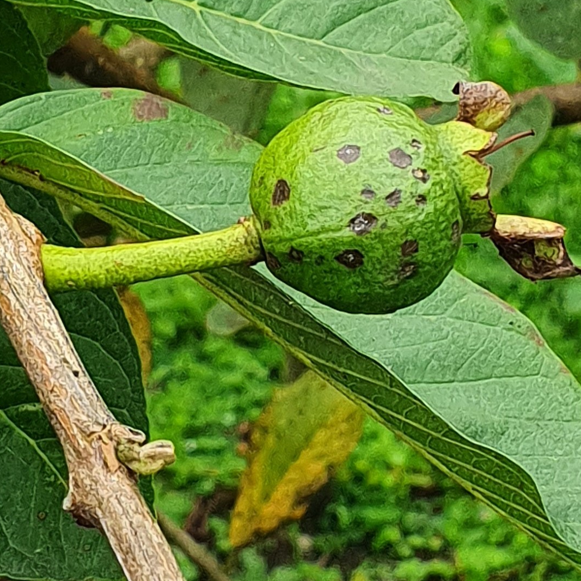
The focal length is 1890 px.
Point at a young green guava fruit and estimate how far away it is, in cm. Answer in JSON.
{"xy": [368, 202], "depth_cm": 23.1}
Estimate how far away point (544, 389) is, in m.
0.28
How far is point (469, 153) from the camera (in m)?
0.24
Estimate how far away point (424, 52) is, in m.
0.29
